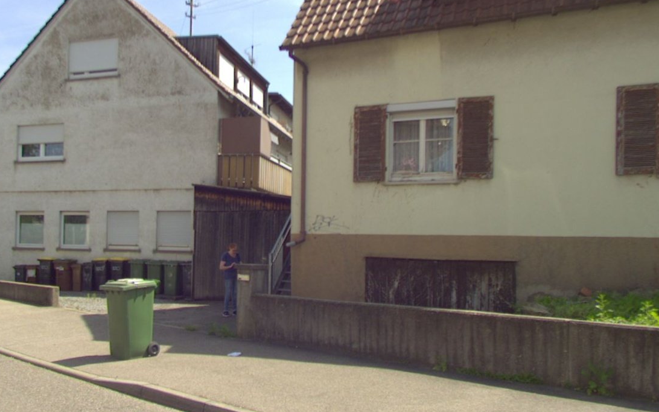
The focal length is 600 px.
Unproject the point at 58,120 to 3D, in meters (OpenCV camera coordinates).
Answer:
(-9.43, -2.95, 19.92)

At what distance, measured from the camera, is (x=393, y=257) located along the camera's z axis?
10.9 m

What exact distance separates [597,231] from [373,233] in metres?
3.40

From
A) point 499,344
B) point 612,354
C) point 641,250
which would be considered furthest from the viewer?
point 641,250

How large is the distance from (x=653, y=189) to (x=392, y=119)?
159 inches

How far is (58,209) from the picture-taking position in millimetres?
19751

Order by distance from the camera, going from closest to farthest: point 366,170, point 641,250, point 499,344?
point 499,344, point 641,250, point 366,170

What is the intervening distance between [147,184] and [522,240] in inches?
497

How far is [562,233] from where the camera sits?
33.3ft

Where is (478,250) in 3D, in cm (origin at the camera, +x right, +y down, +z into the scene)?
(240, 72, 1047)

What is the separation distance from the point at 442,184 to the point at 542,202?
1.57 m

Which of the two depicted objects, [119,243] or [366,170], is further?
[119,243]

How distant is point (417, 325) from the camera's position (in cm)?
770

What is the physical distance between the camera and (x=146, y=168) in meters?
19.2

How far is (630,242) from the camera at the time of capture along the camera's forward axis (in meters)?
9.91

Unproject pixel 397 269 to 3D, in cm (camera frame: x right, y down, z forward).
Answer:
(114, 108, 1080)

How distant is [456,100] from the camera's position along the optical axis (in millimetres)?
10780

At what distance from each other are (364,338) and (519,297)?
130 inches

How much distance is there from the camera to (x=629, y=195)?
9.94 meters

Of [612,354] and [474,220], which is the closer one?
[612,354]

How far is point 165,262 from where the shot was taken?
18.9m

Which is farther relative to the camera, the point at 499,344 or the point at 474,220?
the point at 474,220

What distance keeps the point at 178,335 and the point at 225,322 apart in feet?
6.80
